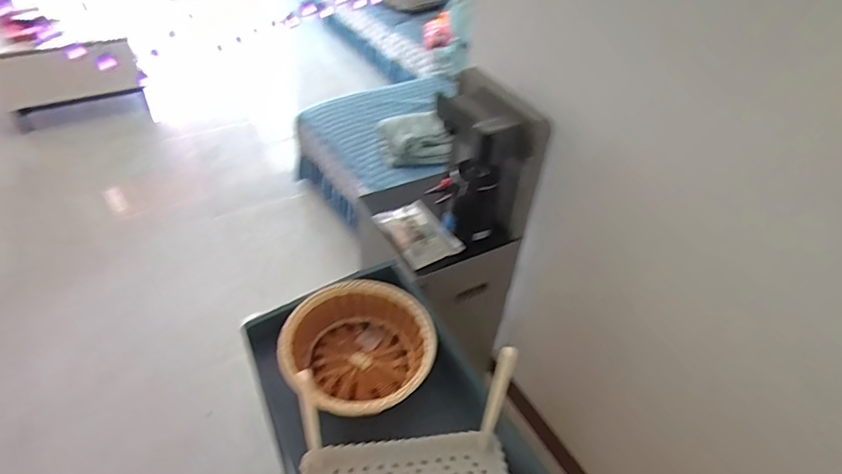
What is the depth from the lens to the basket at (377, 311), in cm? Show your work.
Edge pixels: (277, 347), (437, 347)
Physical size parallel to the image plane ≈ 26.3 cm
Size in pixels = 437 - 277 = 160 px
Focal length ≈ 490 px
Distance from the camera = focal length · physical size / size in pixels = 490 · 26.3 / 160 = 80.5 cm
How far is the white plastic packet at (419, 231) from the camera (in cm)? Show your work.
Edge pixels: (371, 217), (465, 247)
Physical size parallel to the image plane ≈ 24.1 cm
Size in pixels = √((465 - 371)² + (247 - 217)²) = 99 px
Distance from the camera = focal length · physical size / size in pixels = 490 · 24.1 / 99 = 119.3 cm
